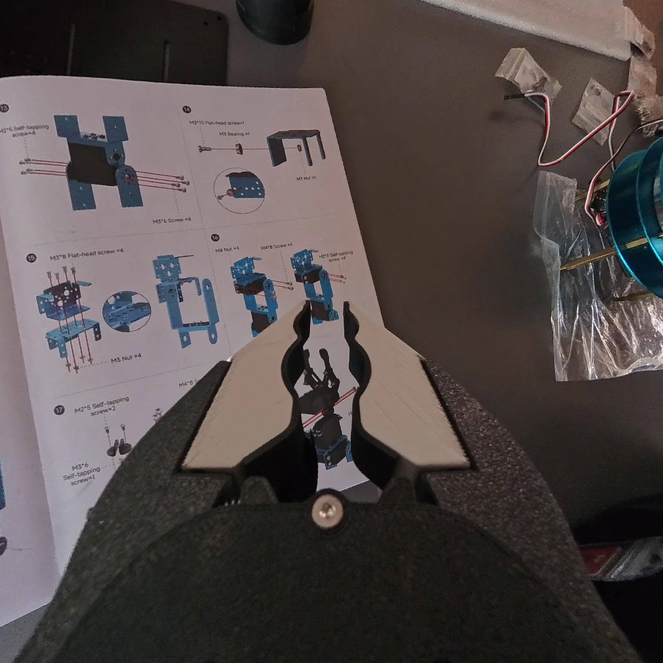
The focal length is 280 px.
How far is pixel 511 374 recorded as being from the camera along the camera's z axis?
220mm

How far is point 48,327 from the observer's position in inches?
6.00

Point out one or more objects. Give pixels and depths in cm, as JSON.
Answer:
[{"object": "open instruction booklet", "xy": [161, 234], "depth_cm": 17.2}, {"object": "blue metal drum", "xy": [639, 223], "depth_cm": 18.3}, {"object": "desk", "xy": [449, 180], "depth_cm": 22.9}]

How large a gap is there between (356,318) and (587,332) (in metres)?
0.239

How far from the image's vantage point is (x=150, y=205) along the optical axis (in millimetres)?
173

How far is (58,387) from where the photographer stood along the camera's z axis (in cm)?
15.0

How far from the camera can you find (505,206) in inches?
9.37

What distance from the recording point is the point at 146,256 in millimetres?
169

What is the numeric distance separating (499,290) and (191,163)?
245mm

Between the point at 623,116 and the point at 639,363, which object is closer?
the point at 639,363

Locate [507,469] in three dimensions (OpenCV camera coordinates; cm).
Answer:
(4.0, 3.1, 6.3)

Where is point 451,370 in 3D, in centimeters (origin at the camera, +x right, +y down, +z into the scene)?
(9.0, 2.9, 20.9)

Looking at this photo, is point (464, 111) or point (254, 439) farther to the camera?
point (464, 111)

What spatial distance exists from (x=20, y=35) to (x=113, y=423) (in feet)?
0.795

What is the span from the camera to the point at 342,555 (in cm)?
4.6

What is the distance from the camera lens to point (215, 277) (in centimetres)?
17.7

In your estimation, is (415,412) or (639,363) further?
(639,363)

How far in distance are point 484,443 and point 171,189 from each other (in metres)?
0.213
